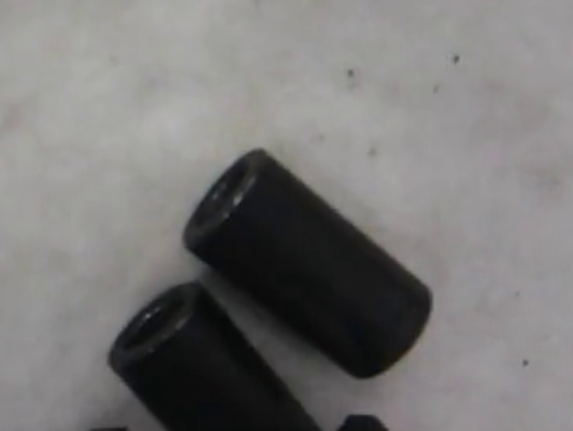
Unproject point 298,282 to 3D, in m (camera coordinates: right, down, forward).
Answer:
(0.002, 0.009, 0.109)

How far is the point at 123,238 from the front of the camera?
12.0 centimetres

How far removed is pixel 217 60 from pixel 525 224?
5.7 cm

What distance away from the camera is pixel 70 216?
0.117 metres

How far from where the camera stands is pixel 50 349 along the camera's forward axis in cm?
12.1

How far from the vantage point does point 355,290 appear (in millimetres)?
111

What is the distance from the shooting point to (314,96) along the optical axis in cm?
12.1

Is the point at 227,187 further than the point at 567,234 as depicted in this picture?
No

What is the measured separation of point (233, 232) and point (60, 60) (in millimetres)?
35

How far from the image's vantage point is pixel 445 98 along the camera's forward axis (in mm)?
125

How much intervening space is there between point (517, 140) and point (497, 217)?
0.50 inches

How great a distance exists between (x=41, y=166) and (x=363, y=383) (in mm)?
63

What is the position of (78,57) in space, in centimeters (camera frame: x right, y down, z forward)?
(-3.0, -2.3, 11.2)

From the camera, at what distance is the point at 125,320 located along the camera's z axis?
123mm

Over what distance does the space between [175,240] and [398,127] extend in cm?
3.9

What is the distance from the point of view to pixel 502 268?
0.134 m

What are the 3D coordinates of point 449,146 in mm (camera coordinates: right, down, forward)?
(25, -11, 127)

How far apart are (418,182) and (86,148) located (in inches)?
2.03

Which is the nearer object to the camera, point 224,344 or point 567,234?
point 224,344

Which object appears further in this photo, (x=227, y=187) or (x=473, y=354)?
(x=473, y=354)

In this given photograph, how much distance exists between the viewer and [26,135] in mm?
113
